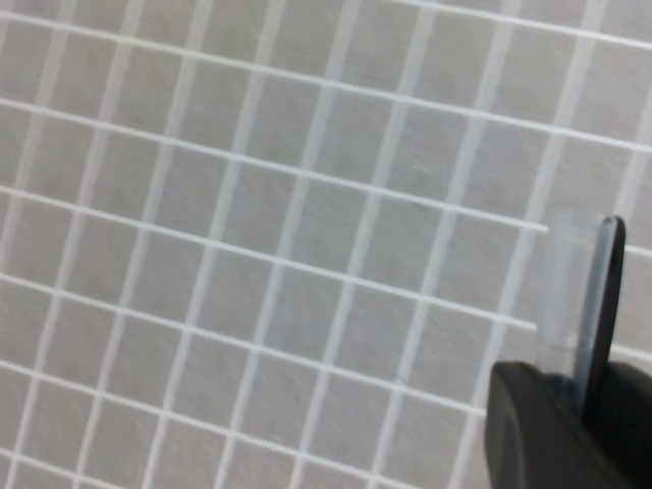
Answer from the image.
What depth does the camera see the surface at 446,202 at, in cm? approximately 35.9 centimeters
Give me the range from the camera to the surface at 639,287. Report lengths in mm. approximately 337 millimeters
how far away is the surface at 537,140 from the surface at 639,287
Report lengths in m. approximately 0.098 meters
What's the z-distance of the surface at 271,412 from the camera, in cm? approximately 37.3 centimeters
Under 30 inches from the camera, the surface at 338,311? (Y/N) Y
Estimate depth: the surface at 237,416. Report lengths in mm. approximately 378 millimeters
